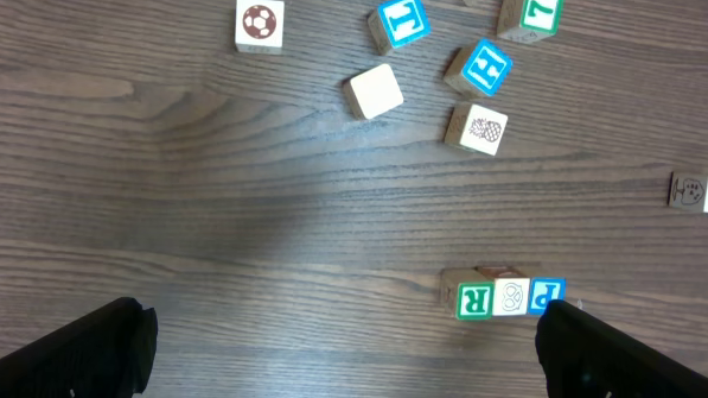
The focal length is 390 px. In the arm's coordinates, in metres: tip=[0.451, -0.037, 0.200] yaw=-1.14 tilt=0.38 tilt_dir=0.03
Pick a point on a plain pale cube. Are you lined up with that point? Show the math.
Plain pale cube: pixel (371, 89)
Going straight down, the gripper lands at: (289, 200)
Error right in the picture ≈ 0.055 m
Error up in the picture ≈ 0.081 m
Picture right, in the arm's axes = (cos(yaw), sin(yaw)) = (cos(-1.14), sin(-1.14)) = (0.418, -0.909)
Picture up, in the arm's axes = (-sin(yaw), cos(yaw)) = (0.909, 0.418)
Move = error right × picture right + error up × picture up = 0.055 × (0.418, -0.909) + 0.081 × (0.909, 0.418) = (0.097, -0.016) m
Goal = tip + move = (0.451, -0.037) + (0.097, -0.016) = (0.548, -0.053) m
Distance to move = √(0.097² + (-0.016)²) = 0.098 m
Lined up (within 0.02 m)? 0.098 ≥ 0.02, so no
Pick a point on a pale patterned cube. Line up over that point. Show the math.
Pale patterned cube: pixel (261, 12)
Going straight down, the gripper lands at: (289, 200)
Error right in the picture ≈ -0.019 m
Error up in the picture ≈ 0.128 m
Picture right, in the arm's axes = (cos(yaw), sin(yaw)) = (cos(-1.14), sin(-1.14)) = (0.418, -0.909)
Picture up, in the arm's axes = (-sin(yaw), cos(yaw)) = (0.909, 0.418)
Move = error right × picture right + error up × picture up = -0.019 × (0.418, -0.909) + 0.128 × (0.909, 0.418) = (0.108, 0.071) m
Goal = tip + move = (0.451, -0.037) + (0.108, 0.071) = (0.559, 0.034) m
Distance to move = √(0.108² + 0.071²) = 0.129 m
Lined up already (within 0.02 m)? 0.129 ≥ 0.02, so no
